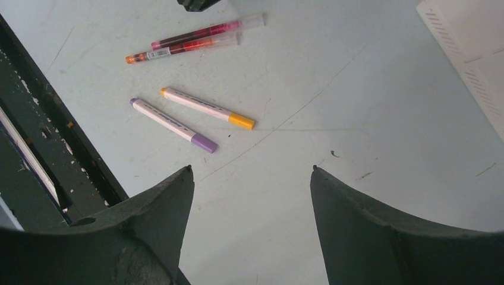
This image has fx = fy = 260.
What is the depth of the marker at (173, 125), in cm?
32.9
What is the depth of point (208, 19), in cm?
31.6
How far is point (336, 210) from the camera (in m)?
0.102
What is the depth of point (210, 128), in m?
0.324
